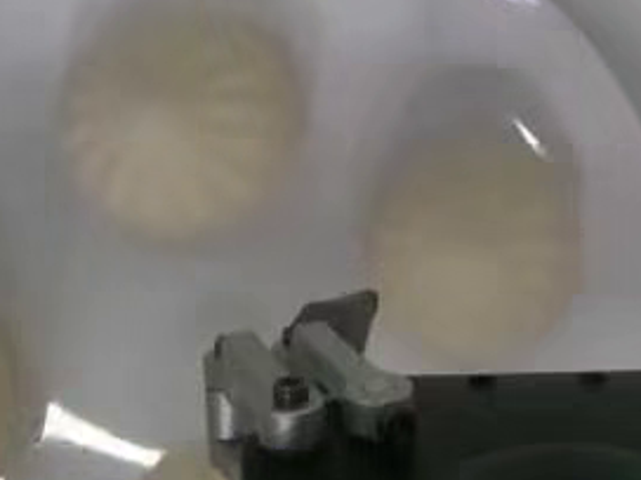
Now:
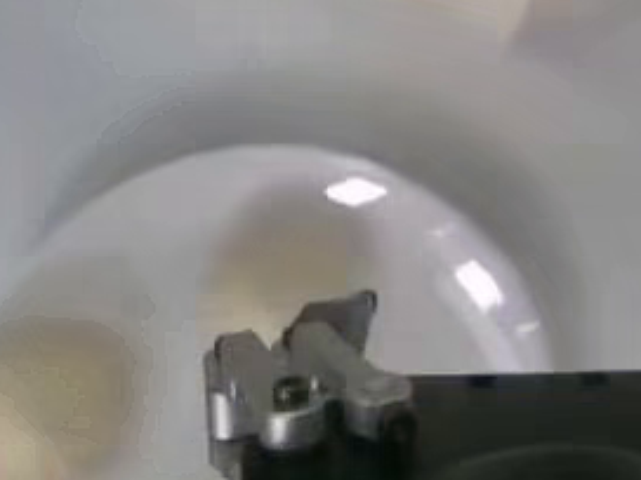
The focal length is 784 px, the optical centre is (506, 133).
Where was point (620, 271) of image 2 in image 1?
out of view
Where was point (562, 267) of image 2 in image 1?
out of view
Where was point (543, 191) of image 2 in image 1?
out of view
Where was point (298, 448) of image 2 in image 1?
on the gripper
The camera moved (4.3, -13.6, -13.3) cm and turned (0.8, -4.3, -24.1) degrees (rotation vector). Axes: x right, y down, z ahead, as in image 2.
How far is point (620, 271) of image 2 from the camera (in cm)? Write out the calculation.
Match in image 1: out of view, so can't triangulate
Depth by eye ≈ 47.9 cm
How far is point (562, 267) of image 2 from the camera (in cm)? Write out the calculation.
Match in image 1: out of view, so can't triangulate
Depth by eye ≈ 47.3 cm
